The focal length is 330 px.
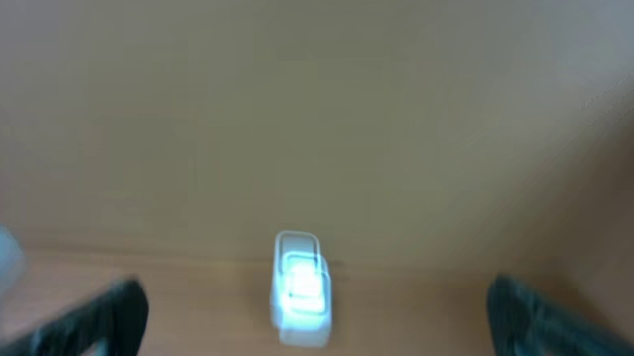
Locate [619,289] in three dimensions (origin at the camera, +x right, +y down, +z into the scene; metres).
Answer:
(0.665, 0.246, 0.712)

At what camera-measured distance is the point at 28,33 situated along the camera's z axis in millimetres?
426

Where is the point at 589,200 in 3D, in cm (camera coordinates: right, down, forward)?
(60.5, 5.0, 71.8)

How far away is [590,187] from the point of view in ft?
2.282

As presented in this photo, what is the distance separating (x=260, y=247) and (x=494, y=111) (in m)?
0.524

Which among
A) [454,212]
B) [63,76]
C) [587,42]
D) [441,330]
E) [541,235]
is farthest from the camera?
[541,235]

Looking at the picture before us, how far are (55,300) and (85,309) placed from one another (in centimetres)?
60.3

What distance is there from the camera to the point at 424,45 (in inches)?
19.59

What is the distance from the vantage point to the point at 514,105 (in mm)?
577

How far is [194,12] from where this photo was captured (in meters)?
0.432

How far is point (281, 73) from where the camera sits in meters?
0.499

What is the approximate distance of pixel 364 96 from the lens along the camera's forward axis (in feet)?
1.762

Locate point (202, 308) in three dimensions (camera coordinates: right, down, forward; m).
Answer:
(-0.196, 0.224, 0.562)

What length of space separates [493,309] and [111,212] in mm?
678

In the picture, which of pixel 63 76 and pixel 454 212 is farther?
pixel 454 212

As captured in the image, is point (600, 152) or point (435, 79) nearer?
point (435, 79)

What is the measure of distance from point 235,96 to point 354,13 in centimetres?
21.4

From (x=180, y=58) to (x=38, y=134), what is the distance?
261 mm

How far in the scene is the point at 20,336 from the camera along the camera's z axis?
0.470 m

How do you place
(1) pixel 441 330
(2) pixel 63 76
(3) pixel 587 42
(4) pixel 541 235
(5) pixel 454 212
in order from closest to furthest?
1. (2) pixel 63 76
2. (3) pixel 587 42
3. (1) pixel 441 330
4. (5) pixel 454 212
5. (4) pixel 541 235

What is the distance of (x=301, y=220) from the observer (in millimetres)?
667

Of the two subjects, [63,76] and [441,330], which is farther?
[441,330]

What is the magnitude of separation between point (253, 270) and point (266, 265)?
2.9 centimetres
